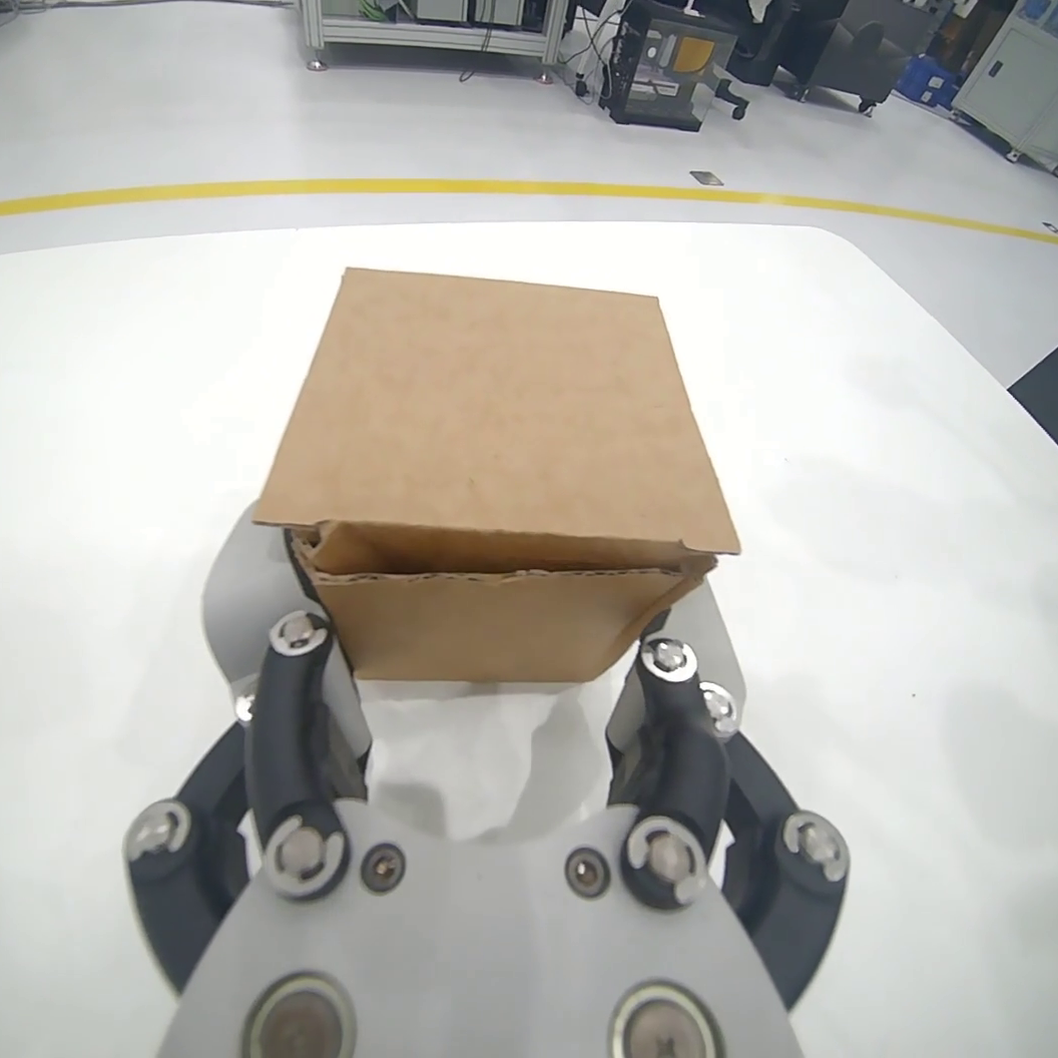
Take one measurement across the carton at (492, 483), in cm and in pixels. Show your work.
True size: about 8.3 cm
Endpoints: (272, 466), (725, 501)
Apparent size = sqrt((725 - 272)^2 + (501 - 466)^2) = 454 px
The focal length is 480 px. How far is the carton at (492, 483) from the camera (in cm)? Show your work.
Distance from the camera = focal length * true size / apparent size = 480 * 8.3 / 454 = 8.8 cm
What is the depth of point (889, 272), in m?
1.876
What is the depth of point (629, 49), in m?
2.045
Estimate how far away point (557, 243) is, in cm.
29.4
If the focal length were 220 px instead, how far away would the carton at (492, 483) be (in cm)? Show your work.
Distance from the camera = focal length * true size / apparent size = 220 * 8.3 / 454 = 4.0 cm
